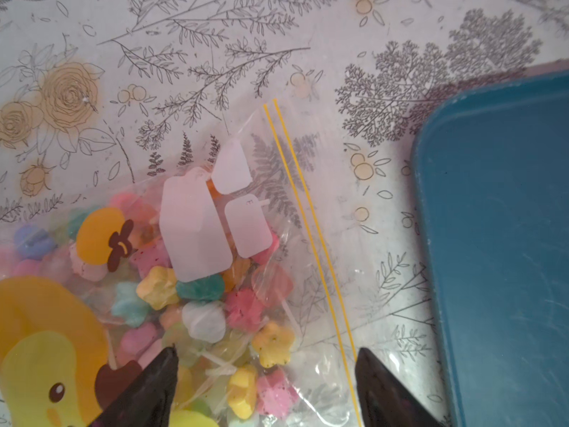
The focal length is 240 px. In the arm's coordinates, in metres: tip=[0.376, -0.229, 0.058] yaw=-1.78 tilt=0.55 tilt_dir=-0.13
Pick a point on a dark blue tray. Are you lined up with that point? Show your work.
Dark blue tray: pixel (514, 161)
Spot straight below the gripper: (271, 322)
Gap right in the picture: about 0.134 m
Gap up in the picture: about 0.082 m
Picture right, in the arm's axes = (cos(yaw), sin(yaw)) = (cos(-1.78), sin(-1.78)) = (-0.208, -0.978)
Picture up, in the arm's axes = (-sin(yaw), cos(yaw)) = (0.978, -0.208)
Move = gap right * picture right + gap up * picture up = 0.134 * (-0.208, -0.978) + 0.082 * (0.978, -0.208) = (0.052, -0.148) m
New position = tip + move = (0.376, -0.229) + (0.052, -0.148) = (0.428, -0.377) m
Length of the move = sqrt(0.052^2 + (-0.148)^2) = 0.157 m
Lined up (within 0.02 m)? 0.157 >= 0.02, so no
